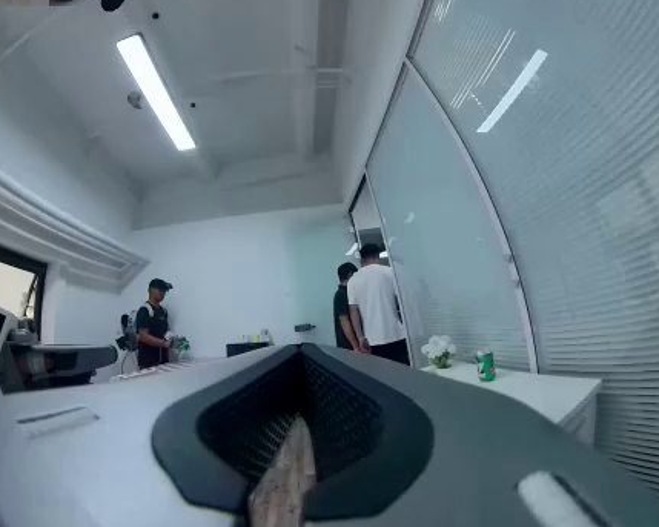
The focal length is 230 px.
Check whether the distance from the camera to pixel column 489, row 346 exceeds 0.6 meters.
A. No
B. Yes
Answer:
B.
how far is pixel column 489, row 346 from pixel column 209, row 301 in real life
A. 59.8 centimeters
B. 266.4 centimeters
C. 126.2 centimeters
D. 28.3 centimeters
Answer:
B.
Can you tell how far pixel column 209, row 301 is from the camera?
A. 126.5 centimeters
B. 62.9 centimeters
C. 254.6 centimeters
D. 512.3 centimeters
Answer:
C.
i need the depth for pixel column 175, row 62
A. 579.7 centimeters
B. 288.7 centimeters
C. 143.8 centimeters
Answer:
C.
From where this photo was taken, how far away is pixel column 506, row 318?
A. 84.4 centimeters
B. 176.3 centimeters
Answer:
A.
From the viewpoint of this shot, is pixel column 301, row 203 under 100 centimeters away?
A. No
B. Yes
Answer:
A.
